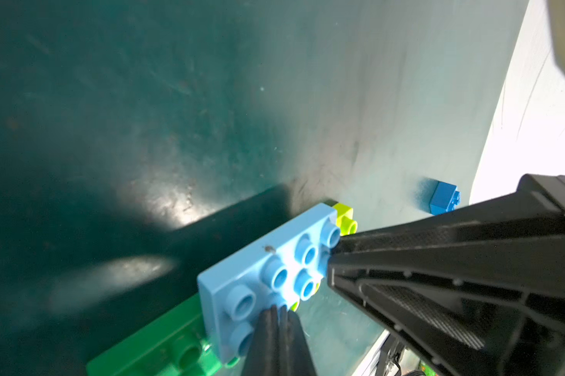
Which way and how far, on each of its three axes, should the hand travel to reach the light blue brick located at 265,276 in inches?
Left by 0.2 inches, up by 0.8 inches, forward by 0.1 inches.
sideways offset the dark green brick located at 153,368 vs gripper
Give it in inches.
Left by 1.5 inches.
